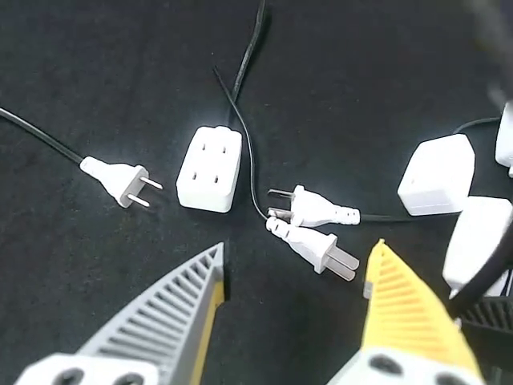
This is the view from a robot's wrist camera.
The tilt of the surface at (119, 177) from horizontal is 12°.
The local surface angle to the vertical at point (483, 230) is 65°.
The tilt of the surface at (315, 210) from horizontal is 15°.
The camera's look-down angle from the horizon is 63°.
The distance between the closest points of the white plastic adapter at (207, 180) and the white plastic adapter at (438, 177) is 8.8cm.
